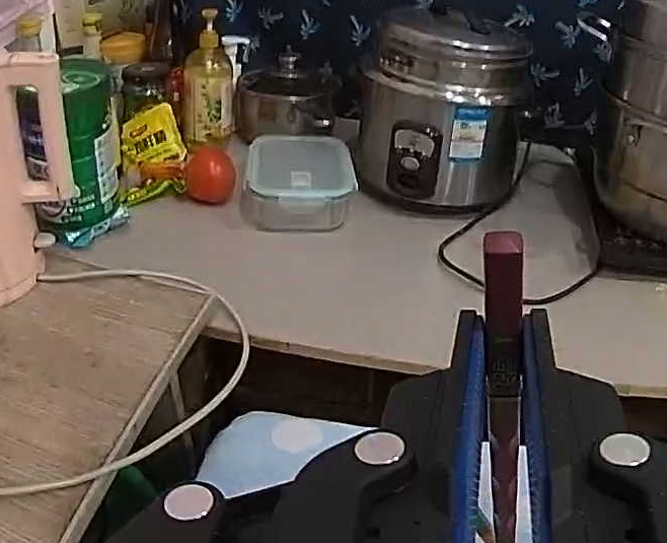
Estimate depth: the blue dotted tablecloth at pixel [289, 440]. [mm] Return JSON.
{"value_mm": 595}
What is the depth value of point [220, 522], in mm? Return JSON.
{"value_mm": 74}
how far away is point [220, 522] from the blue dotted tablecloth at pixel [289, 440]
[mm] Return JSON.
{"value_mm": 539}
Point [575, 240] or point [655, 152]: which one is nearer the camera? Return JSON.
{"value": "point [655, 152]"}
For this image, determine the depth of point [210, 510]. [mm] Return JSON.
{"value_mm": 74}
Checking: how far is point [328, 383] from point [314, 97], in mm? Return JSON.
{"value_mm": 508}
